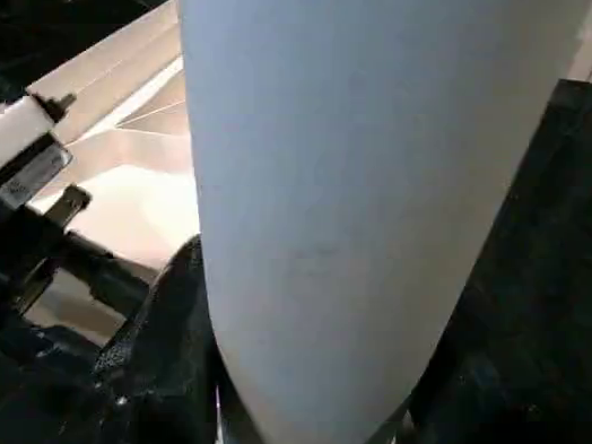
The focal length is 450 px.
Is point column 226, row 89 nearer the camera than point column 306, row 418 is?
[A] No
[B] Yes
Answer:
B
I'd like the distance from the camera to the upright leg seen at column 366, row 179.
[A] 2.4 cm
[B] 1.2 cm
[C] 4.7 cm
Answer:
C
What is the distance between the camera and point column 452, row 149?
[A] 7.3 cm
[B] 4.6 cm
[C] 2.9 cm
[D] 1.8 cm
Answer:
B
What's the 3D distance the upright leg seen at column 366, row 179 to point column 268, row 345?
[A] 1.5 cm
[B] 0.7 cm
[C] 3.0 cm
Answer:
C
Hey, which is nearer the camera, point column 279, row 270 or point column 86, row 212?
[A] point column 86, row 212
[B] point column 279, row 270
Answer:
B
